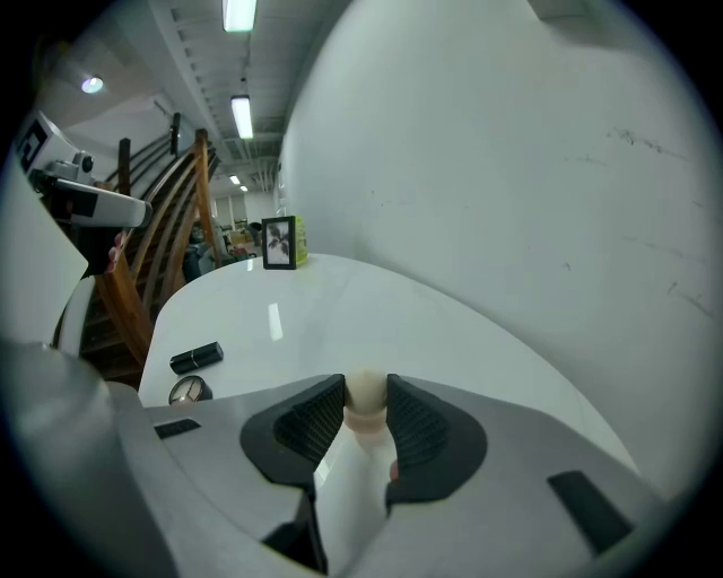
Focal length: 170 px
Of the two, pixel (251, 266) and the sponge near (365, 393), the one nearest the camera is the sponge near (365, 393).
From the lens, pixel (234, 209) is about 367 cm away.
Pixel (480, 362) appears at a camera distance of 19 cm.
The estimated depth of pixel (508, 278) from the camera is 23 cm.
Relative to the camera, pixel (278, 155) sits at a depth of 315 cm.
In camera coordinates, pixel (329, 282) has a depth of 40 cm.
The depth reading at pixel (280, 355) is 20 cm.
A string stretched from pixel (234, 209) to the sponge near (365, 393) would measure 554 cm.
